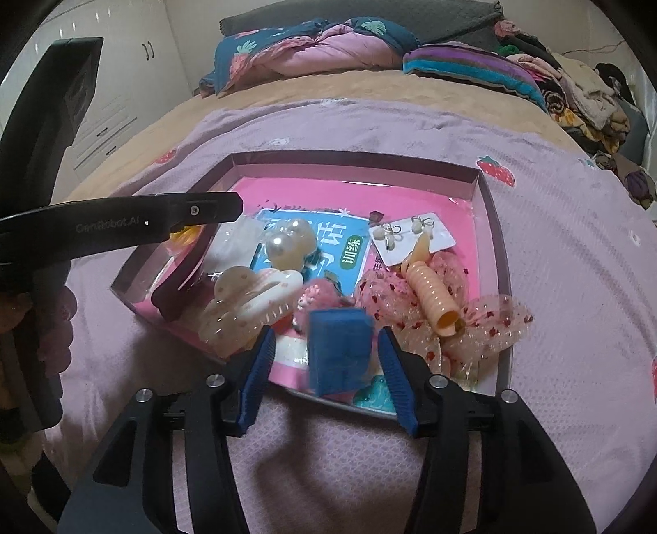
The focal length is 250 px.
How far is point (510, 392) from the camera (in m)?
0.061
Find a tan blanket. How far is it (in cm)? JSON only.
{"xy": [509, 112], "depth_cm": 44.8}
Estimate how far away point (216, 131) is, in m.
0.427
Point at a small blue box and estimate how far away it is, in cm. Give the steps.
Position in the image: (341, 334)
Edges: (308, 352), (370, 352)
Apparent span = 370 - 308 = 62 px
True span ~ 3.0 cm
Distance = focal length * true span / apparent span = 250 * 3.0 / 62 = 12.1 cm
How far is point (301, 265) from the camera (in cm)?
18.4
